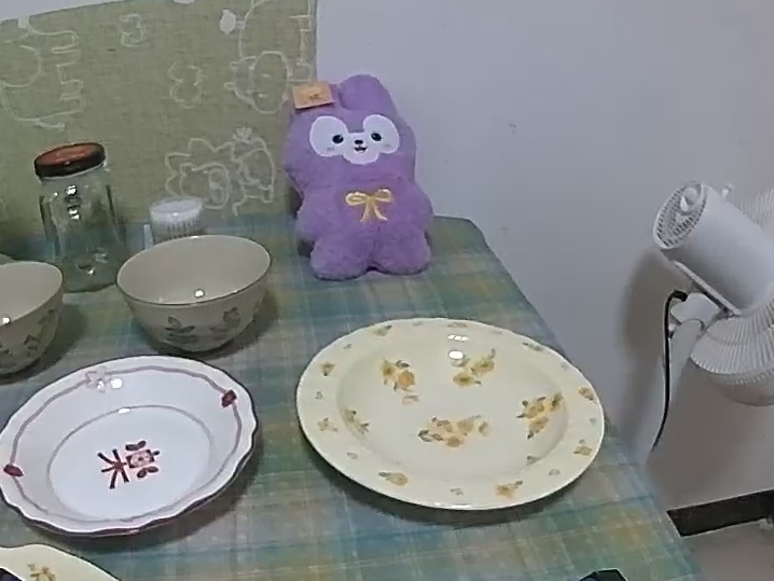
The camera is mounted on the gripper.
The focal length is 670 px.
Setting something down next to the purple plush but not between the purple plush and the dark lid, which side of the purple plush should it go, left or right?
right

Which one, the dark lid or the purple plush, is not the rightmost of the two?
the dark lid

